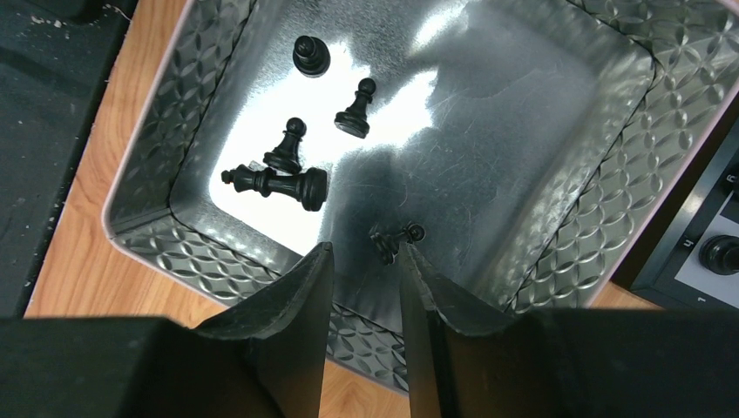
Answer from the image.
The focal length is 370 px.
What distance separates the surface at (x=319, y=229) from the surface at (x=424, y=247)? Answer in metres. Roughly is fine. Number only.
0.05
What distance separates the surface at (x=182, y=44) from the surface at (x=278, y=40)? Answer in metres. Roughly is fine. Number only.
0.05
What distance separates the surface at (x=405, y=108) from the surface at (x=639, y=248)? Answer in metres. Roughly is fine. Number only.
0.13
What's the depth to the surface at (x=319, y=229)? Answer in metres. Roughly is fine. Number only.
0.18
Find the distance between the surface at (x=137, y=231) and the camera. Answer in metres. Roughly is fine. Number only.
0.14
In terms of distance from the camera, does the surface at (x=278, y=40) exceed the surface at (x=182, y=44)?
Yes.
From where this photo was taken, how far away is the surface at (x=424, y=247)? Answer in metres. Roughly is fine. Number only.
0.18
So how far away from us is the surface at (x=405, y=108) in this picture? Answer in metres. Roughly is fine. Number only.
0.17
